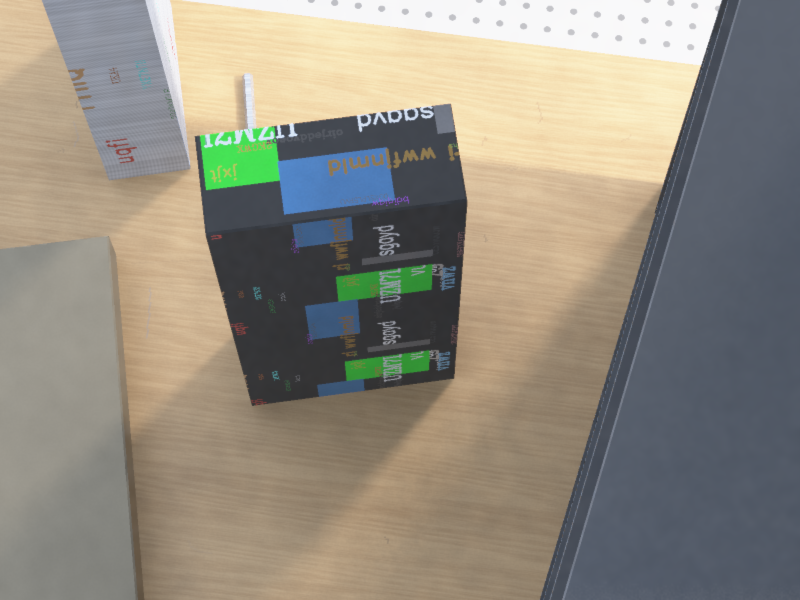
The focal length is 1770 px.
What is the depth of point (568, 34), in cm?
163.9
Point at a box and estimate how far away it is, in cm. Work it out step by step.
Position in the image: (338, 250)
Edges: (216, 271), (464, 239)
Apparent size = √((464 − 216)² + (271 − 239)²) = 250 px
Physical size ≈ 8.9 cm
Distance from the camera = focal length × physical size / apparent size = 1770 × 8.9 / 250 = 63.0 cm
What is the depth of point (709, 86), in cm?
47.9
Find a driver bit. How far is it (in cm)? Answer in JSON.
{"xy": [249, 101], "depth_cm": 82.7}
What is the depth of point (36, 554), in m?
0.73
